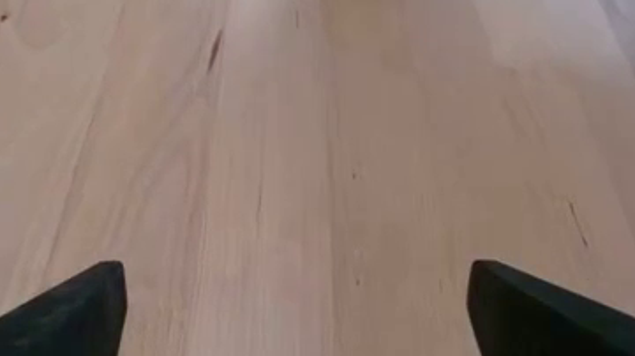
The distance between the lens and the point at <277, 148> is 0.23 m.
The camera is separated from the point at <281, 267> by 0.20 m.
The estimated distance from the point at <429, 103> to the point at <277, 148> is 0.09 m.
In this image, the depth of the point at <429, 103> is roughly 0.28 m.
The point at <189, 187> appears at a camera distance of 0.20 m.
